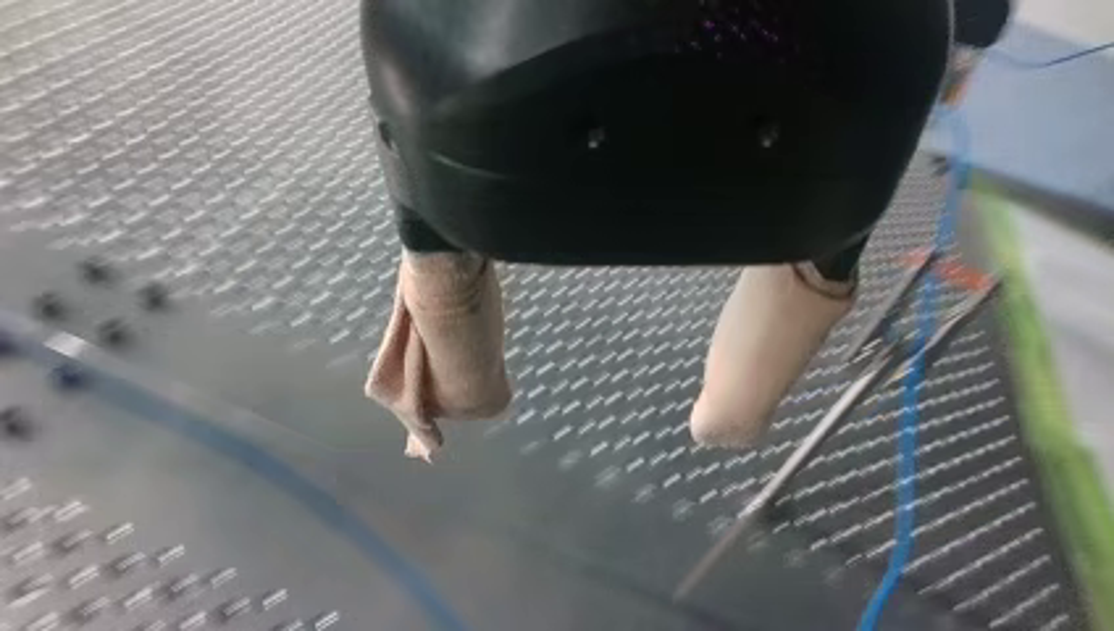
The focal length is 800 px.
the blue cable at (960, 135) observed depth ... 940 mm
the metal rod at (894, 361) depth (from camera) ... 334 mm
